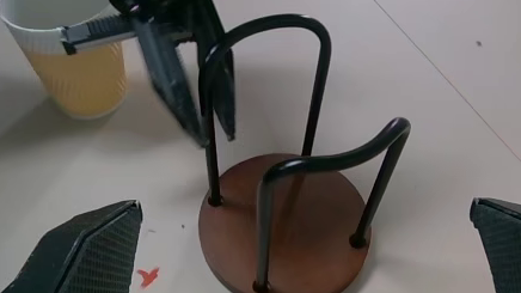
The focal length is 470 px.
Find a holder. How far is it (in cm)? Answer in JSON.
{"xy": [267, 211], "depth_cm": 19.8}
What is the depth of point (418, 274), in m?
0.283
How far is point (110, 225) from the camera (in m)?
0.085
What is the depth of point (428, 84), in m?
0.379
